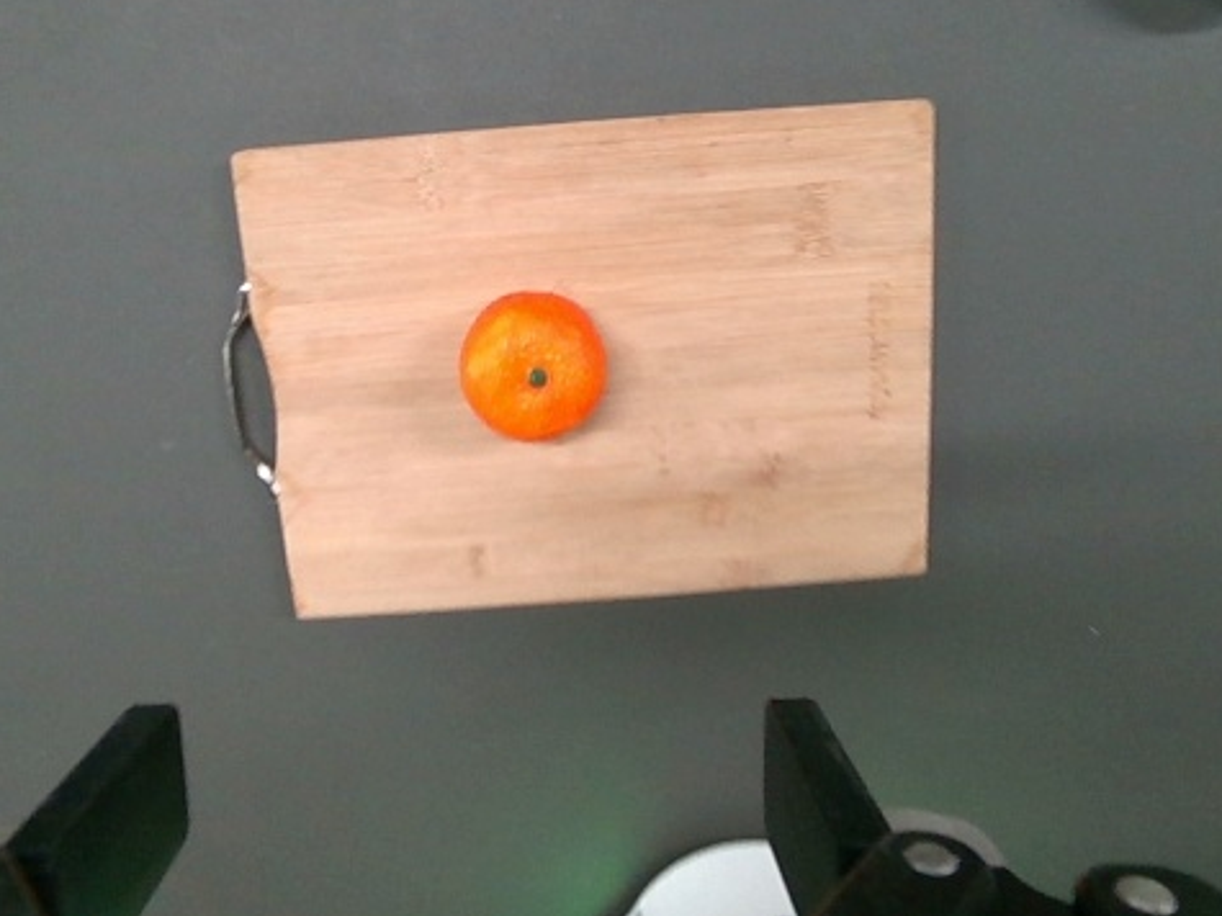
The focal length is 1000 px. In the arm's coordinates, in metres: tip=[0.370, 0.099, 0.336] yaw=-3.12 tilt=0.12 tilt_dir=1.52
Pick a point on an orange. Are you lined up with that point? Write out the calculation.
Orange: at (528, 358)
Where the gripper would land: (521, 401)
Offset right in the picture ≈ 0.003 m
Offset up in the picture ≈ 0.019 m
Picture right, in the arm's axes = (cos(yaw), sin(yaw)) = (cos(-3.12), sin(-3.12)) = (-1.000, -0.022)
Picture up, in the arm's axes = (-sin(yaw), cos(yaw)) = (0.022, -1.000)
Move = offset right × picture right + offset up × picture up = 0.003 × (-1.000, -0.022) + 0.019 × (0.022, -1.000) = (-0.003, -0.019) m
Target = tip + move = (0.370, 0.099) + (-0.003, -0.019) = (0.367, 0.080) m
Distance to move = √((-0.003)² + (-0.019)²) = 0.019 m
Lined up (within 0.02 m)? 0.019 < 0.02, so yes
